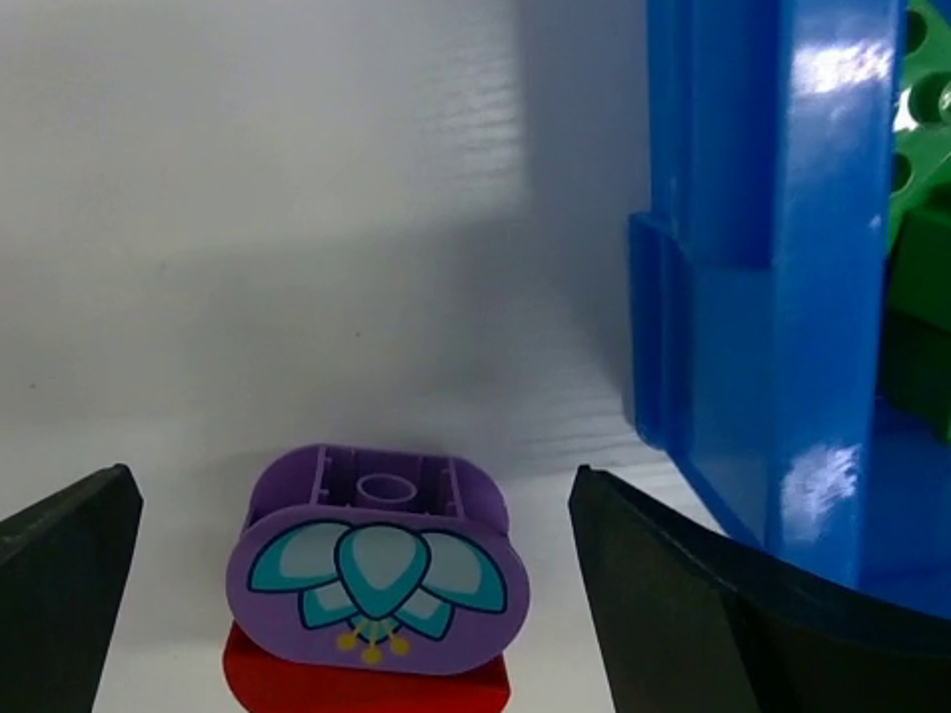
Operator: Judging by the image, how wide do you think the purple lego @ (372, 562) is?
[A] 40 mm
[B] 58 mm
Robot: B
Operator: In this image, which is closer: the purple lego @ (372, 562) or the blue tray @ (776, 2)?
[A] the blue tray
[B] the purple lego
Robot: A
